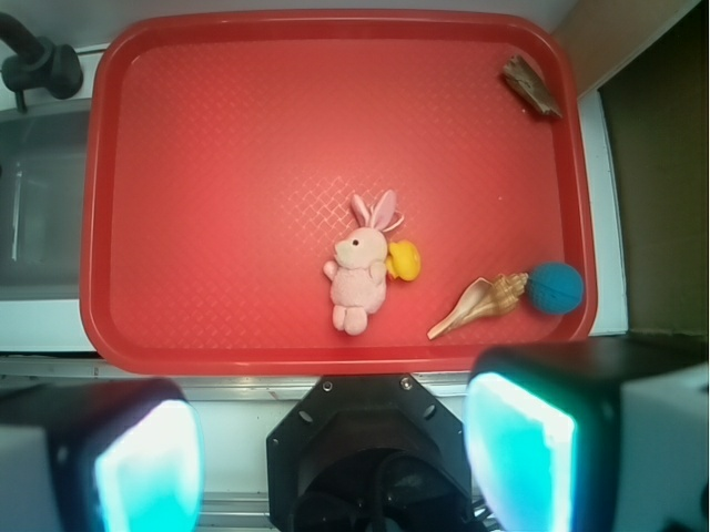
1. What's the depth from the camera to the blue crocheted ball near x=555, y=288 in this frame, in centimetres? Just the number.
29.3
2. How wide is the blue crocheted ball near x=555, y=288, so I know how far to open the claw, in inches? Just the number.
1.8
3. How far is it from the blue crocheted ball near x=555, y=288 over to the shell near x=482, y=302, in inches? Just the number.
2.3
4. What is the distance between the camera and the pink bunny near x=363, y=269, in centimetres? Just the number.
30.1
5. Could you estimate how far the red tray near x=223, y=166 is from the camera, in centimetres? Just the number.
32.7
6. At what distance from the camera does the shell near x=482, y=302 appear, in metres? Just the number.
0.304
